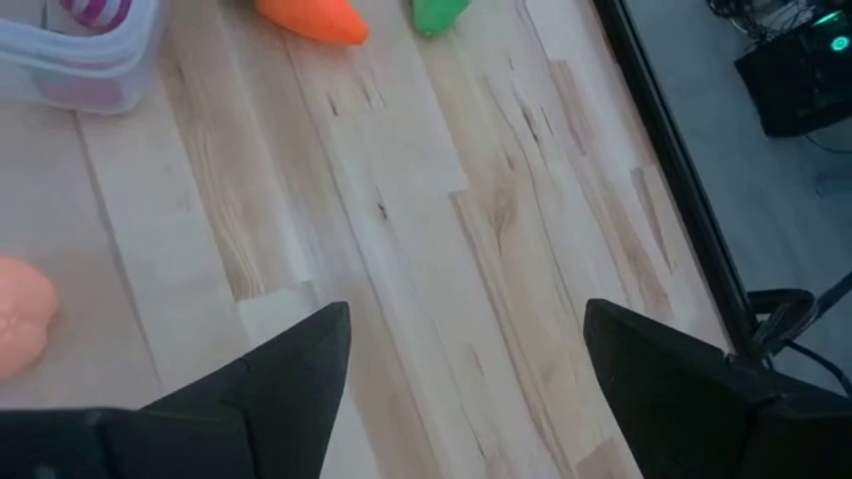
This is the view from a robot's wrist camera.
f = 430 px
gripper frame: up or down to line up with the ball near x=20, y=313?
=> down
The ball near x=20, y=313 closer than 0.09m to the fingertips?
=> no
